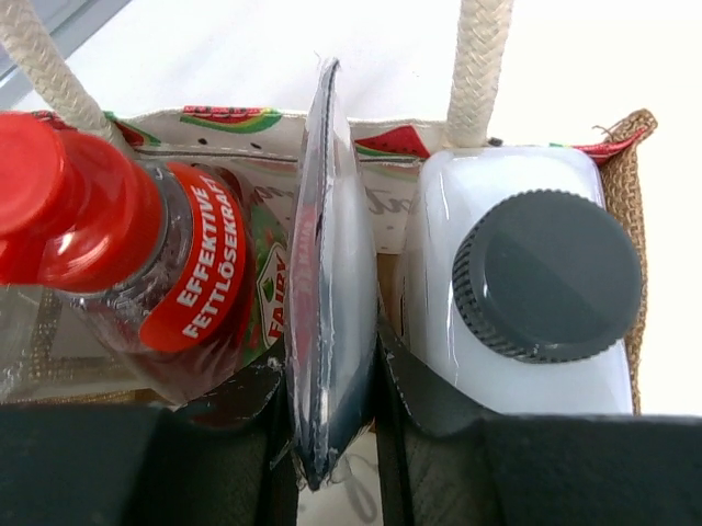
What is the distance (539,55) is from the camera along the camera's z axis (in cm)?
29.6

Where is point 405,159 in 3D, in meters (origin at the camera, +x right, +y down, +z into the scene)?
(0.018, -0.035, 0.139)

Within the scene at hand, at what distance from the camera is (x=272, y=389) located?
0.09m

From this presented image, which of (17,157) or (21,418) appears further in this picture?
(17,157)

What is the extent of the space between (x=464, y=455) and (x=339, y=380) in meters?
0.04

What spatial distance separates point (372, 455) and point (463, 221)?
0.574 ft

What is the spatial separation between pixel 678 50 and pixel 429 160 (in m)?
0.29

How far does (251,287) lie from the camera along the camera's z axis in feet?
0.41

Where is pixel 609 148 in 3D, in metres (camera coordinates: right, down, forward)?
(0.068, -0.031, 0.112)

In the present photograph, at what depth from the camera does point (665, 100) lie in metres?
0.28

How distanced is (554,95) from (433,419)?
28.8 centimetres

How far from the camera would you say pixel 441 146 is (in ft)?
0.39

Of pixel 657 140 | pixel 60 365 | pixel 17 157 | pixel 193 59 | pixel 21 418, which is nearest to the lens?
pixel 21 418

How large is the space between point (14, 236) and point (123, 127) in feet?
0.26

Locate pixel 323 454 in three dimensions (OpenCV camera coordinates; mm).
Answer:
(-5, 35, 79)

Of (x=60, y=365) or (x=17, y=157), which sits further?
(x=60, y=365)

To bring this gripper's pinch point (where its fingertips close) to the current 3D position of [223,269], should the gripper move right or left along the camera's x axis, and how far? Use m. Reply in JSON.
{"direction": "left", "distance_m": 0.028}

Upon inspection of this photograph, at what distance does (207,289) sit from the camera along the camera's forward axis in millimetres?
102

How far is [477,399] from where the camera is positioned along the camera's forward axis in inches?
3.58

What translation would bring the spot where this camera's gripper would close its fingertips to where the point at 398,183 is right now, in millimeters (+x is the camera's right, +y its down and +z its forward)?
(21, -51, 10)

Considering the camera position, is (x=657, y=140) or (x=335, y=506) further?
(x=657, y=140)

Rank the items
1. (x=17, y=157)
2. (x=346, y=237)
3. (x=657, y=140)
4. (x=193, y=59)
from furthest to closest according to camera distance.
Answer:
(x=193, y=59) → (x=657, y=140) → (x=346, y=237) → (x=17, y=157)

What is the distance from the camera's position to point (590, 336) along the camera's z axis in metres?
0.08

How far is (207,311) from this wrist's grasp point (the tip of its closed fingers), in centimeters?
5.5

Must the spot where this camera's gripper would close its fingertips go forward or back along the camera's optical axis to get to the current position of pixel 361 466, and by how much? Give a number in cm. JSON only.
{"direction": "forward", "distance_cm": 8.5}

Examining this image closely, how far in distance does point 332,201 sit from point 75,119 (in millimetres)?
80

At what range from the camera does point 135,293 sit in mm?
90
